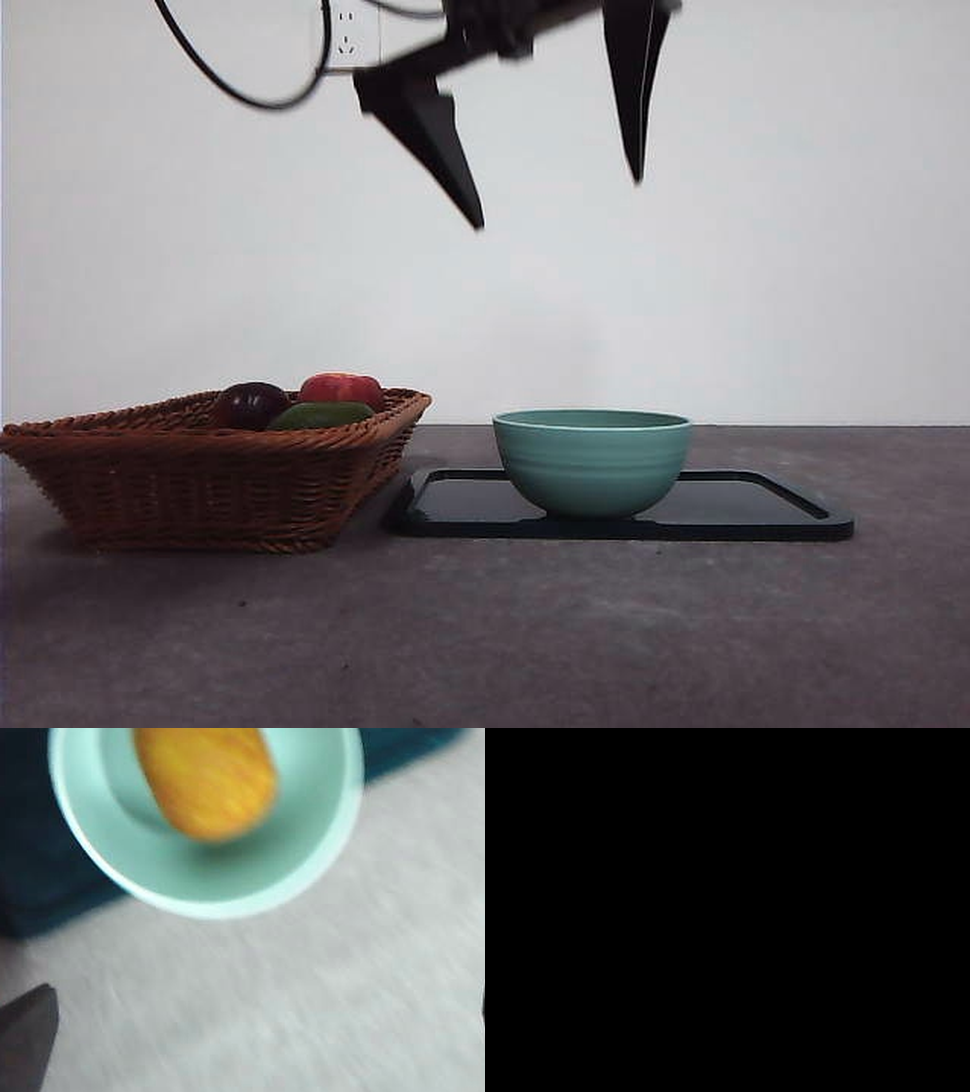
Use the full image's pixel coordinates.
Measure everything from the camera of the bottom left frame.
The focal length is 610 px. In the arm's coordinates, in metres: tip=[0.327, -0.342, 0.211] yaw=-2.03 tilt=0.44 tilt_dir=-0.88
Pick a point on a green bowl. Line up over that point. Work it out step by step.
Green bowl: at (304, 857)
Going straight down, the gripper lands at: (208, 924)
Error right in the image ≈ 0.037 m
Error up in the image ≈ 0.032 m
Image right, in the arm's axes = (cos(yaw), sin(yaw)) = (cos(-2.03), sin(-2.03)) = (-0.443, -0.896)
Image up, in the arm's axes = (-sin(yaw), cos(yaw)) = (0.896, -0.443)
Move = error right × image right + error up × image up = 0.037 × (-0.443, -0.896) + 0.032 × (0.896, -0.443) = (0.012, -0.047) m
Goal = tip + move = (0.327, -0.342) + (0.012, -0.047) = (0.339, -0.389) m
Distance to move = √(0.012² + (-0.047)²) = 0.049 m
Lined up already (within 0.02 m)? 0.049 ≥ 0.02, so no
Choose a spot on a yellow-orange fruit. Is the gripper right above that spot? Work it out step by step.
Yellow-orange fruit: at (206, 756)
Going straight down, the gripper lands at: (208, 924)
Error right in the image ≈ -0.005 m
Error up in the image ≈ 0.075 m
Image right, in the arm's axes = (cos(yaw), sin(yaw)) = (cos(-2.03), sin(-2.03)) = (-0.443, -0.896)
Image up, in the arm's axes = (-sin(yaw), cos(yaw)) = (0.896, -0.443)
Move = error right × image right + error up × image up = -0.005 × (-0.443, -0.896) + 0.075 × (0.896, -0.443) = (0.069, -0.029) m
Goal = tip + move = (0.327, -0.342) + (0.069, -0.029) = (0.396, -0.371) m
Distance to move = √(0.069² + (-0.029)²) = 0.075 m
Lined up (within 0.02 m)? 0.075 ≥ 0.02, so no
